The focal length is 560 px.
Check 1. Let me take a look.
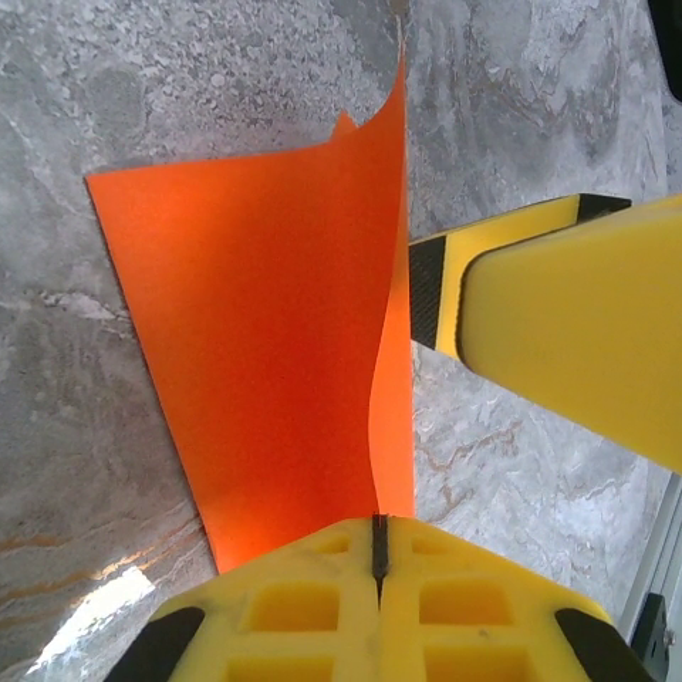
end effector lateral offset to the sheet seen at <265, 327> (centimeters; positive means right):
-2.4
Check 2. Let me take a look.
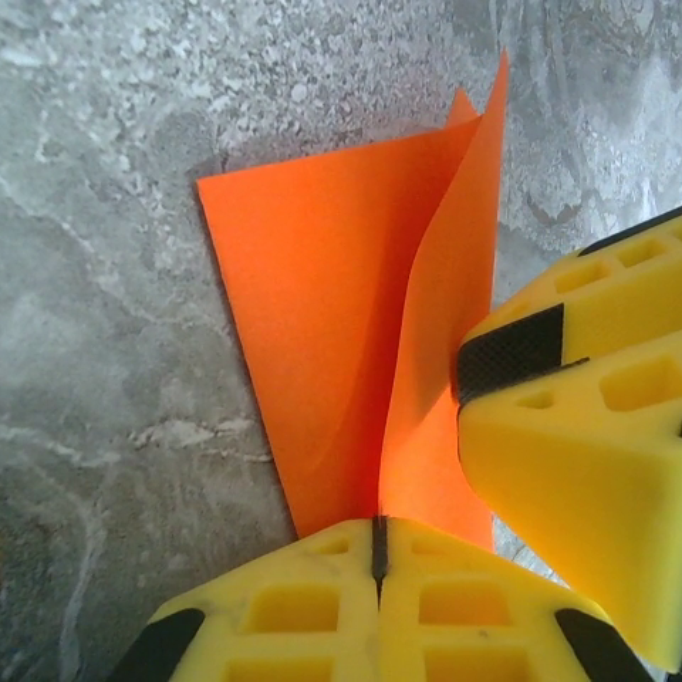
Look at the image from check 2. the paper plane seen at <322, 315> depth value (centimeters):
8.9
